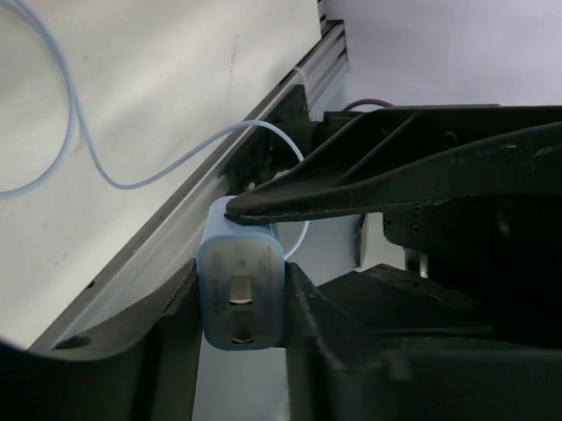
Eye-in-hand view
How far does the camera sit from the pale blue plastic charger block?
approximately 12.4 centimetres

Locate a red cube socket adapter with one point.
not in frame

